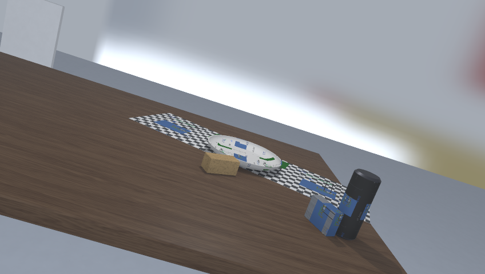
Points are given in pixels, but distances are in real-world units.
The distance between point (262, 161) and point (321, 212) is 32 cm.
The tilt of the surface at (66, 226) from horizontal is 90 degrees.
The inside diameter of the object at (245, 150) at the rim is 20 cm.
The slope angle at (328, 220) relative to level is 90 degrees.
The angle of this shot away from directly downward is 77 degrees.
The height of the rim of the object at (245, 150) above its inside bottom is 2 cm.
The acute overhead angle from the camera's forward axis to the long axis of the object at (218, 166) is 56 degrees.
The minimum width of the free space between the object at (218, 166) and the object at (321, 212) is 19 cm.
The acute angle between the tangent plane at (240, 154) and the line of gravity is 90 degrees.
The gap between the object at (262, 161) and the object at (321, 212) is 18 cm.
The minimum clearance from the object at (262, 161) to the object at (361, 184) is 22 cm.
